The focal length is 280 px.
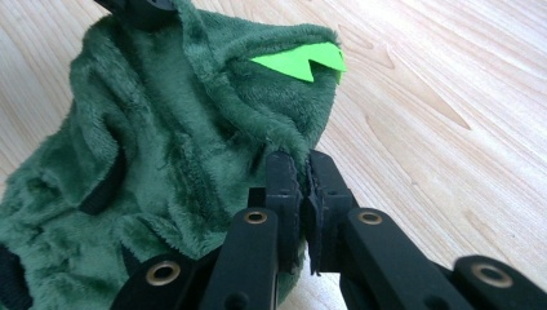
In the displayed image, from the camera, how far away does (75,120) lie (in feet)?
0.422

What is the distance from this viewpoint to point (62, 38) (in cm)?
23.9

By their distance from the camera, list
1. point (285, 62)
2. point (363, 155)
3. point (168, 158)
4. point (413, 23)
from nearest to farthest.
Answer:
point (285, 62), point (168, 158), point (363, 155), point (413, 23)

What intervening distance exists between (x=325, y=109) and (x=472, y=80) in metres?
0.188

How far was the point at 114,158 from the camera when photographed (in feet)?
0.389

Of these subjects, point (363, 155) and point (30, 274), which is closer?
point (30, 274)

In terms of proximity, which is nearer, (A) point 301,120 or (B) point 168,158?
(A) point 301,120

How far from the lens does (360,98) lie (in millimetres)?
211

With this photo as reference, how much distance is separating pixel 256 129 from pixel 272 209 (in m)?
0.028

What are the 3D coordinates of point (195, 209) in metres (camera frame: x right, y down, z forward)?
(-0.030, 0.021, 0.109)

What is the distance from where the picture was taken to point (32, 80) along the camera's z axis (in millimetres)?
222

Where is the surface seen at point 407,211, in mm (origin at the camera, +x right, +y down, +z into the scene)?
(86, 36, 179)

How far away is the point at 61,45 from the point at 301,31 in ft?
0.776

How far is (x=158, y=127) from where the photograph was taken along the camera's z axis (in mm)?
117

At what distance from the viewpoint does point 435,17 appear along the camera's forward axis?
0.795ft

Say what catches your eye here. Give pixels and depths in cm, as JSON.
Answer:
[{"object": "bright green felt spike", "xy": [301, 61], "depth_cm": 9.3}]

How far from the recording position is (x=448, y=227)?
17.5 centimetres

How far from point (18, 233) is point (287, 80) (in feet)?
0.417
